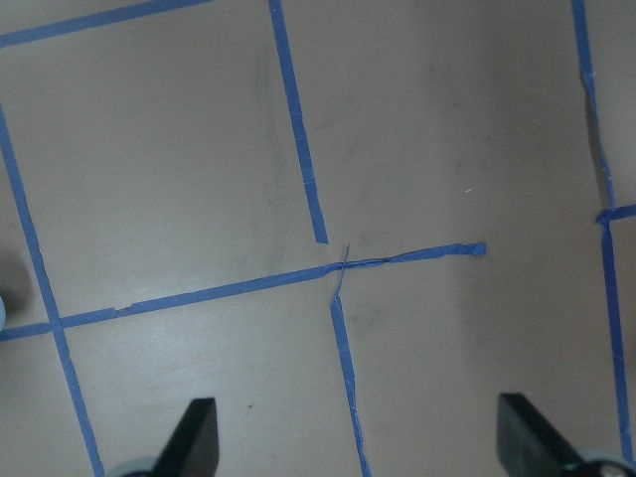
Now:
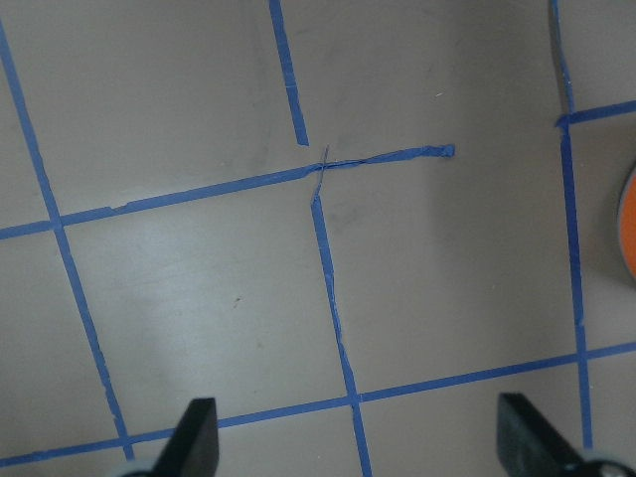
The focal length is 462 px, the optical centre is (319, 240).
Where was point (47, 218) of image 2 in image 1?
[46, 319]
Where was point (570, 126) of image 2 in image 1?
[611, 223]
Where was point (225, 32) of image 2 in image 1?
[240, 127]
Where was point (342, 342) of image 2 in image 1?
[364, 453]
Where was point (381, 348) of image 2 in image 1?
[406, 459]
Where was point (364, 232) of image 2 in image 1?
[388, 334]
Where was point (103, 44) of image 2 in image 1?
[111, 139]
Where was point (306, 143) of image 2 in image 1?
[326, 241]
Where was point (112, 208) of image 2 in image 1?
[116, 309]
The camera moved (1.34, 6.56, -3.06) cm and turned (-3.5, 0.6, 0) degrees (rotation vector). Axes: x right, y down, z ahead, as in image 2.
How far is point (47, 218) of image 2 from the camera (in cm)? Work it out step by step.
Same point in image 1: (46, 319)
Lens distortion: small
With the camera's turn undone = (46, 319) rotated by (3.5, -0.6, 0) degrees = (42, 291)
Shift in y = 291 - 218 = 73 px
Pixels from centre = 291 - 240 = 51 px
Depth = (focal length * move down - pixels from centre * move ahead) / shift = (462 * 6.56 - 51 * (-3.06)) / 73 = (3030.72 - (-156.06)) / 73 = 3186.78 / 73 = 43.7 cm
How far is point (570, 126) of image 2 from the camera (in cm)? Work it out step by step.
Same point in image 1: (611, 223)
Lens distortion: small
With the camera's turn undone = (611, 223) rotated by (3.5, -0.6, 0) degrees = (605, 195)
Shift in y = 195 - 126 = 69 px
Pixels from centre = 195 - 240 = -45 px
Depth = (focal length * move down - pixels from centre * move ahead) / shift = (462 * 6.56 - (-45) * (-3.06)) / 69 = (3030.72 - 137.7) / 69 = 2893.02 / 69 = 41.9 cm
